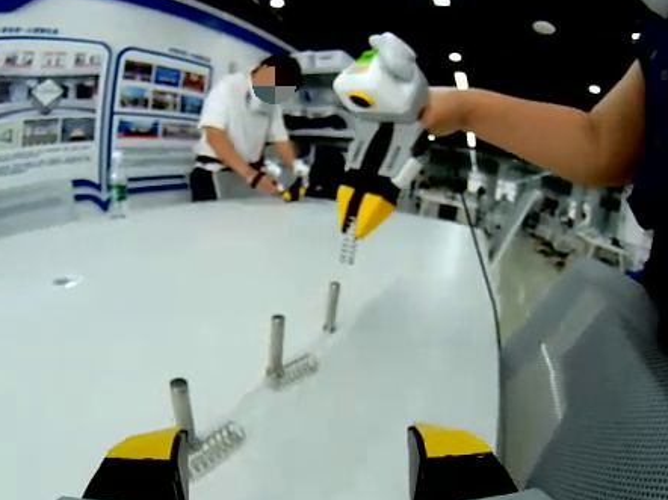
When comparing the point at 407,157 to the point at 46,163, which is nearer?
the point at 407,157

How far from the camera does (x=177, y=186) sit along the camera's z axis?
2.42 metres

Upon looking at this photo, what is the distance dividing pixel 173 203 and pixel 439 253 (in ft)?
7.52

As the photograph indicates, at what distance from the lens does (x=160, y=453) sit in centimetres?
6.9

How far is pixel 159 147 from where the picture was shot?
85.29 inches

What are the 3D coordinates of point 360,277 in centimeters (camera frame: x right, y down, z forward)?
(4.7, 4.8, 56.7)

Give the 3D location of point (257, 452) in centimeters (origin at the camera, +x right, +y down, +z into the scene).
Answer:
(-4.8, 13.5, 17.9)

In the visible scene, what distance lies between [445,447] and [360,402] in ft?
0.58

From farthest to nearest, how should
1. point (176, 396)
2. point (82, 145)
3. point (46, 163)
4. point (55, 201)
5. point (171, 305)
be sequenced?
point (82, 145) > point (46, 163) > point (55, 201) > point (171, 305) > point (176, 396)

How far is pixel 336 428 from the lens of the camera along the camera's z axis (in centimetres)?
21.4

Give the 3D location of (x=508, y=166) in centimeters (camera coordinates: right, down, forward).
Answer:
(281.2, -136.6, 447.2)

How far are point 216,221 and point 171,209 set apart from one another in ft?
0.97

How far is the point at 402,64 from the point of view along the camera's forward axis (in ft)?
0.80

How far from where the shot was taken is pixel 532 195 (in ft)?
3.34

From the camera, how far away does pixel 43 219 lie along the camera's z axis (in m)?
0.70

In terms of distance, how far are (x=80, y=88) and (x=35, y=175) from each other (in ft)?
2.15

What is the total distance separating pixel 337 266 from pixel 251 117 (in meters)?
1.17

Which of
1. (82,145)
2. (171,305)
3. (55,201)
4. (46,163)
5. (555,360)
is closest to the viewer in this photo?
(555,360)

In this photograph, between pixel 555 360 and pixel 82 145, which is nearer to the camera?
pixel 555 360

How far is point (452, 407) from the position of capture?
0.25 metres

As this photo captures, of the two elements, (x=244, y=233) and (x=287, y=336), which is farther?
(x=244, y=233)

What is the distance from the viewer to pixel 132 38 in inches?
63.78

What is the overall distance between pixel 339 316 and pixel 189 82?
2659 mm
